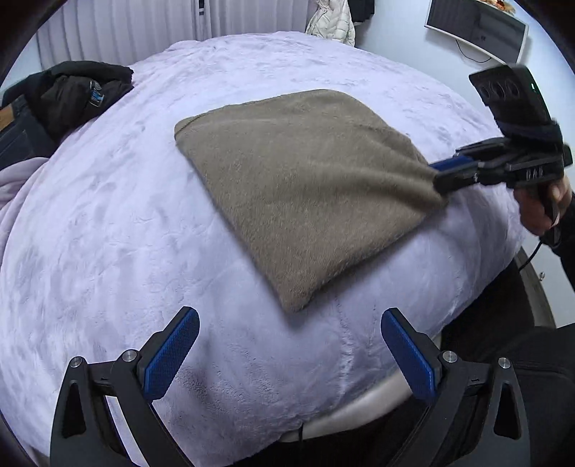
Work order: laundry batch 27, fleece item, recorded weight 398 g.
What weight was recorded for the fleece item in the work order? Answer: The recorded weight was 398 g.
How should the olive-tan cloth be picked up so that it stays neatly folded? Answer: Slide a support under it and lift it slowly from both sides so the folds stay together.
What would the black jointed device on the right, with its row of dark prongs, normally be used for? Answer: Gripping and picking things up
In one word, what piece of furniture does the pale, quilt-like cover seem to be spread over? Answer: Bed
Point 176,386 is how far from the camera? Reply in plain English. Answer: From where the picture was taken, point 176,386 is about 10.1 cm away.
